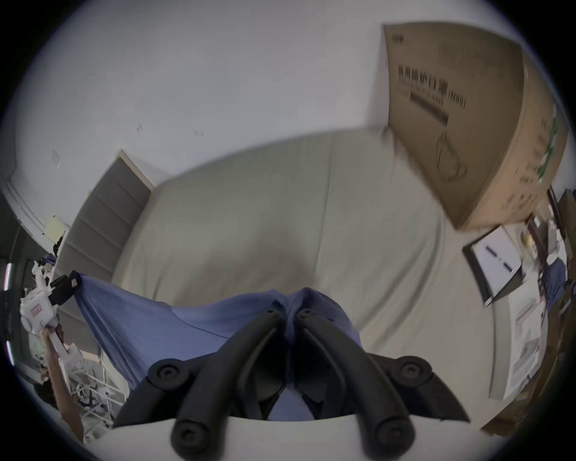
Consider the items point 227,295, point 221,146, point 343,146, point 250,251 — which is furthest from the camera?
point 221,146

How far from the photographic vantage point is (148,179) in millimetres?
918

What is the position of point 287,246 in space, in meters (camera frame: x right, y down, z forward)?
(-0.001, 0.040, 0.425)

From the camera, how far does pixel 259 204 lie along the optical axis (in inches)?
21.06

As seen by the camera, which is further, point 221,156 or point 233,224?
point 221,156

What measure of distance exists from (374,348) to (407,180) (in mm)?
482

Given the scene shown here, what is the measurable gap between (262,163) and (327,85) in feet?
1.455

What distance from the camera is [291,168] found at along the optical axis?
0.597 metres

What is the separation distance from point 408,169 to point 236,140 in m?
0.777

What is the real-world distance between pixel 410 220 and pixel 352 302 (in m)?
0.264

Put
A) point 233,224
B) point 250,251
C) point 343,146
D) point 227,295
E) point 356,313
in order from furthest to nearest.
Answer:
point 343,146
point 233,224
point 250,251
point 227,295
point 356,313

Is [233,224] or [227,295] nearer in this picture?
[227,295]

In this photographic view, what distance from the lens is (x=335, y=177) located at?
516 mm

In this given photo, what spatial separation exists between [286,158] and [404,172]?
0.443 meters

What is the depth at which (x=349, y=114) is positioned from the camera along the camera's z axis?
634mm

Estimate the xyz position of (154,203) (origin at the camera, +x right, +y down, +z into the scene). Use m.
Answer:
(-0.795, -0.164, 0.814)

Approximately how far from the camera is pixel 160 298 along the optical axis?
0.436 meters

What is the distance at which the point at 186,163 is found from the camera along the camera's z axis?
867 millimetres

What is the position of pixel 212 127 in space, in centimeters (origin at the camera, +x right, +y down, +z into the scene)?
(-37.3, -51.4, 69.8)

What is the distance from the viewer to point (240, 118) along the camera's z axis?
0.670m

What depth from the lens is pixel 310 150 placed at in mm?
635

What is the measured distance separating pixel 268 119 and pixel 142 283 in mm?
890
